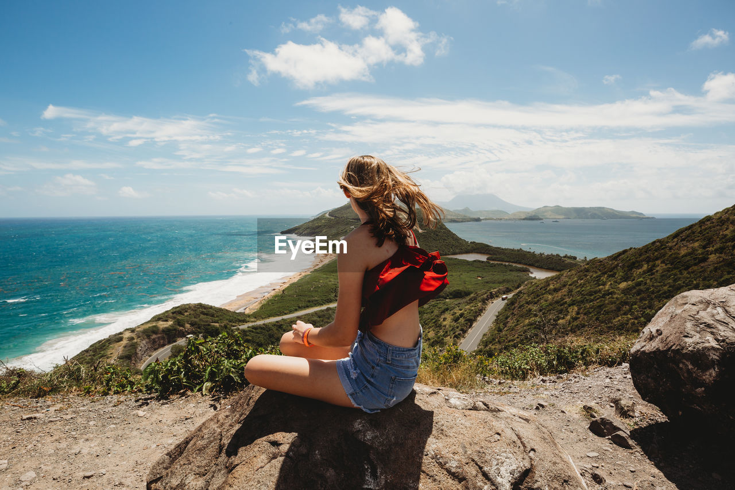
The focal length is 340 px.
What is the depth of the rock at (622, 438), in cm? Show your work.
Endpoints: (612, 433), (635, 447)
True span: about 28.8 cm
Apparent span = sqrt((635 - 612)^2 + (447 - 433)^2) = 27 px
Depth = focal length * true span / apparent span = 340 * 28.8 / 27 = 362.7 cm
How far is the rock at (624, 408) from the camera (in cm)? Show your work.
Endpoints: (612, 402), (634, 402)
True span: about 28.3 cm
Apparent span = 634 - 612 = 22 px
Depth = focal length * true span / apparent span = 340 * 28.3 / 22 = 437.4 cm
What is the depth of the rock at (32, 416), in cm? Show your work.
Endpoints: (21, 418), (44, 415)
True span: about 30.8 cm
Apparent span = sqrt((44 - 21)^2 + (418 - 415)^2) = 23 px
Depth = focal length * true span / apparent span = 340 * 30.8 / 23 = 455.3 cm
